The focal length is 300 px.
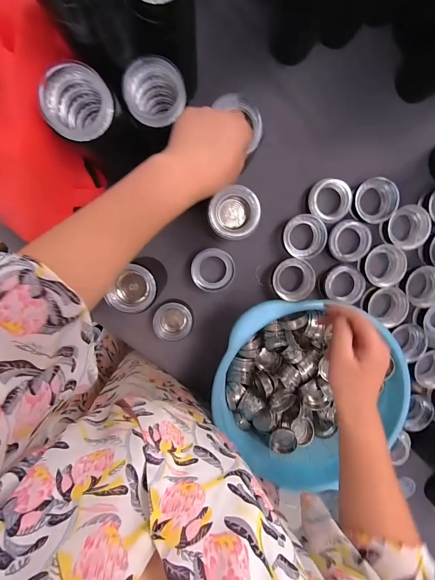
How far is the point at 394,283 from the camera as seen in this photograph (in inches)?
19.83

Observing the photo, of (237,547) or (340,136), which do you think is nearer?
(237,547)

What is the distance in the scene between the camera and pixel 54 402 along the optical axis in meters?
0.25

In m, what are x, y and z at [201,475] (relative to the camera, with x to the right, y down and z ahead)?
(-0.014, 0.163, 0.262)

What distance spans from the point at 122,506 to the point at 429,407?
22.00 inches

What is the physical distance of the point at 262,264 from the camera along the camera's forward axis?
1.652ft

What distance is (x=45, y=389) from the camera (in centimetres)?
23.5

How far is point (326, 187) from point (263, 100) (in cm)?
17.1

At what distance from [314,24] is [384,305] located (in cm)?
44.5

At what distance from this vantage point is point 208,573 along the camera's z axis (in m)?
0.19

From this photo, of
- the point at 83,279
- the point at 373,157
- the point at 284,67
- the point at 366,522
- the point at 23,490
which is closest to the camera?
the point at 23,490

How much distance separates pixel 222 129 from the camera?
0.891ft

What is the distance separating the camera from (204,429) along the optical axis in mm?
330

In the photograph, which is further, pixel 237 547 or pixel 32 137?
pixel 32 137

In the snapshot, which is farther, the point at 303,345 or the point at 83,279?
the point at 303,345

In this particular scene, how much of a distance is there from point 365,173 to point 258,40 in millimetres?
268

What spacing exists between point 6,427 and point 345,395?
0.29 m

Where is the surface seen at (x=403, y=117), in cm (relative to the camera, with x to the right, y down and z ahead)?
(30.4, -28.2, 49.0)

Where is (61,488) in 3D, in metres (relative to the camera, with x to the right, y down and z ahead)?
(-0.110, 0.140, 0.211)

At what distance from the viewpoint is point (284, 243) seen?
1.567 feet

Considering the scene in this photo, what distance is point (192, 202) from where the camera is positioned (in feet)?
0.90

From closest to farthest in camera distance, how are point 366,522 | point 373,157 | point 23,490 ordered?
point 23,490
point 366,522
point 373,157

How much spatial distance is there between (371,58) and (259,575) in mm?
642
